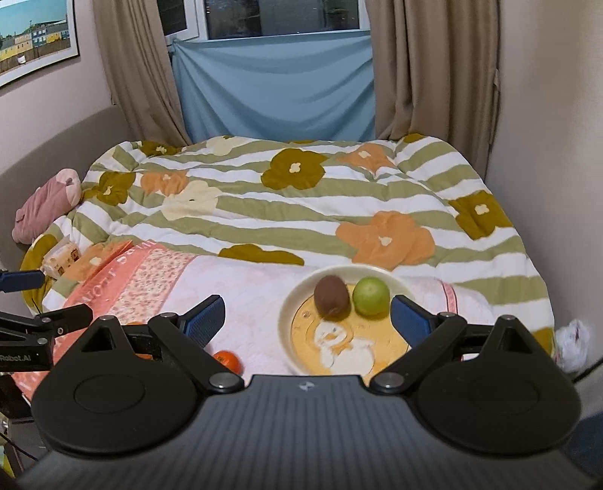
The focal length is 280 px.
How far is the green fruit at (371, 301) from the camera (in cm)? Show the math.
Physical span ≈ 5.8 cm
Endpoints: (371, 276), (371, 319)
Span in the image = 319 - 276 = 43 px
Depth = focal length · physical span / span in the image = 280 · 5.8 / 43 = 37.8 cm
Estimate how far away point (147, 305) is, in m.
0.412
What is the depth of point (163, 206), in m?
0.985
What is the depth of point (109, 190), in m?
1.004
